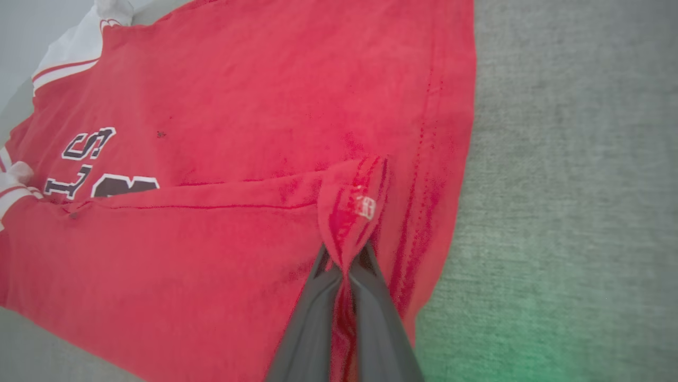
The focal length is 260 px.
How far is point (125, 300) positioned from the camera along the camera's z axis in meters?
0.126

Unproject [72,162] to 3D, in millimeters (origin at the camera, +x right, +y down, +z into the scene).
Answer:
(-197, -21, 185)

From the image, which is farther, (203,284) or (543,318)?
(203,284)

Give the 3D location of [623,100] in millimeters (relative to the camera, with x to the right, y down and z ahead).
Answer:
(98, -31, 85)

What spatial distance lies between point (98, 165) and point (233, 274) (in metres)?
0.141

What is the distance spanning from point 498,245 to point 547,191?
24 mm

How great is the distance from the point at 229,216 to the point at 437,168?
89 millimetres

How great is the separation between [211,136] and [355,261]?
0.338 ft

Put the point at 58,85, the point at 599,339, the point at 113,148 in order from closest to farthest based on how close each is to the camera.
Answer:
1. the point at 599,339
2. the point at 113,148
3. the point at 58,85

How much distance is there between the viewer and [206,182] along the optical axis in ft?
0.418

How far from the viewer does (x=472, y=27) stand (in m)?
0.112

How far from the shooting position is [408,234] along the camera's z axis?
3.70 inches

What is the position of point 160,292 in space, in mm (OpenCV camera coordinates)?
(-82, 47, 119)

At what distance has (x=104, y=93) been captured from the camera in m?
0.197

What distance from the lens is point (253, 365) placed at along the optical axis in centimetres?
9.6

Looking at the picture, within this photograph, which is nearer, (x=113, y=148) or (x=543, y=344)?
(x=543, y=344)

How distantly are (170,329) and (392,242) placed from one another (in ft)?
0.341

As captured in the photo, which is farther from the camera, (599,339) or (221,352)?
(221,352)

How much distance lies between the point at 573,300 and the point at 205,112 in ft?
0.575

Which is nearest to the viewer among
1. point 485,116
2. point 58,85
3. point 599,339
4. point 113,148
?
point 599,339

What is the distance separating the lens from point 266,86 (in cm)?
13.3

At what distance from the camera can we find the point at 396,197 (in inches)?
3.80

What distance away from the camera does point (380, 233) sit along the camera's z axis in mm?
92
